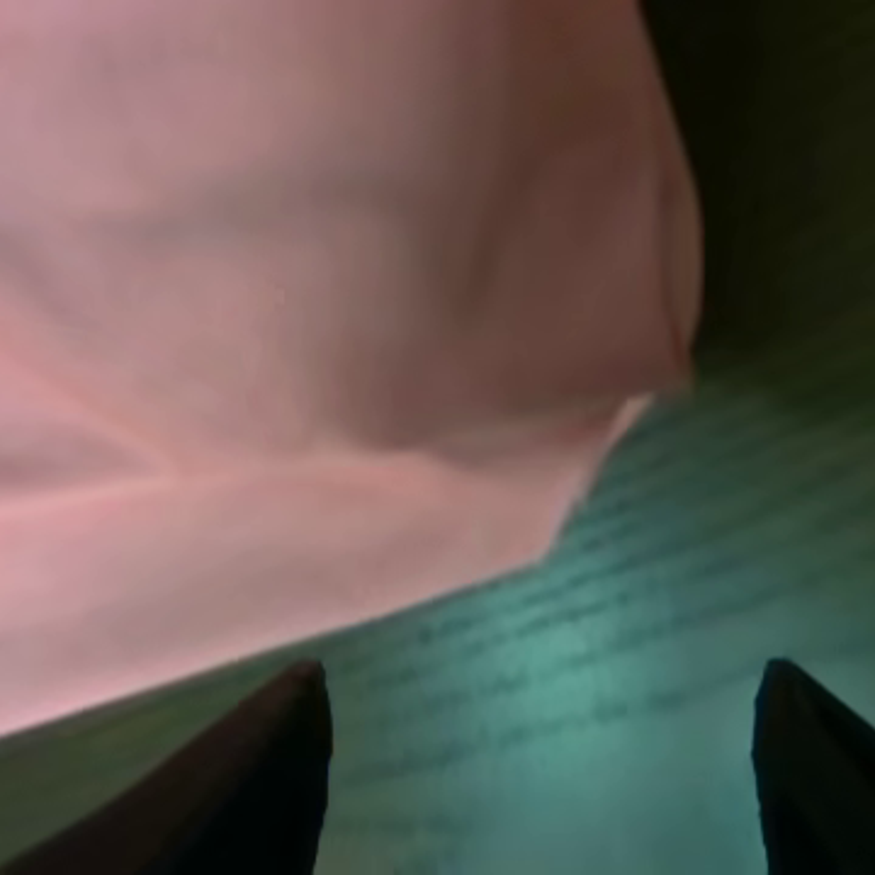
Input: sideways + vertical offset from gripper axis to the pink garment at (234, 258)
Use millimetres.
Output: left: 52 millimetres and up: 43 millimetres
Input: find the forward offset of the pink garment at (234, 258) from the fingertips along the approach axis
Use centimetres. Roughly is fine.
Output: 6 centimetres
